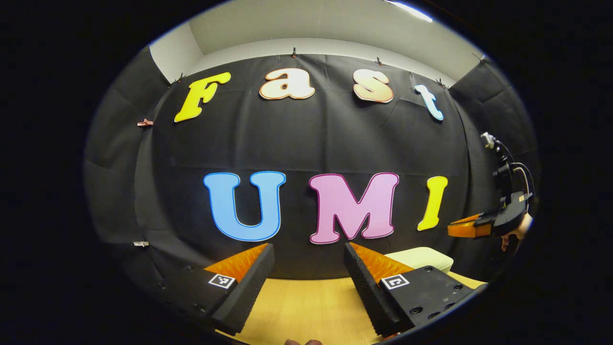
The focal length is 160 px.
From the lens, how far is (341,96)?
542 mm

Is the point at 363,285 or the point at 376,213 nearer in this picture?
the point at 363,285

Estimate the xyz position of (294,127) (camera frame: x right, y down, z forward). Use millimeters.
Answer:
(-50, -199, 527)

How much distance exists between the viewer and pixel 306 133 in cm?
52.8

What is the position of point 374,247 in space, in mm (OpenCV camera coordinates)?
(283, 345, 547)

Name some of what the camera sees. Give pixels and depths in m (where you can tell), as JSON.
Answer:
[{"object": "black cloth wall", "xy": [306, 139], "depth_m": 0.527}, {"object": "wooden desktop", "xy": [306, 306]}, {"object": "garbage bin", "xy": [424, 257]}]

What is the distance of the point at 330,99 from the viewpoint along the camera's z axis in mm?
537

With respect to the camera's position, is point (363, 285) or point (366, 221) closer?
point (363, 285)

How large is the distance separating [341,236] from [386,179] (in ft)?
1.00

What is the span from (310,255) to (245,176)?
0.43m

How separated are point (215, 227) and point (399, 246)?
2.624ft

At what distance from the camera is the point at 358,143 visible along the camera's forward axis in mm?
539

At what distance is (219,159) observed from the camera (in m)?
0.50

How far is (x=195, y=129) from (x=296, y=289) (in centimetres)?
94.5

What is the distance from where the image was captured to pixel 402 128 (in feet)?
1.75

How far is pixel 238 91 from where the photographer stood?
52.9 centimetres

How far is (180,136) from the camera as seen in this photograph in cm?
50.5
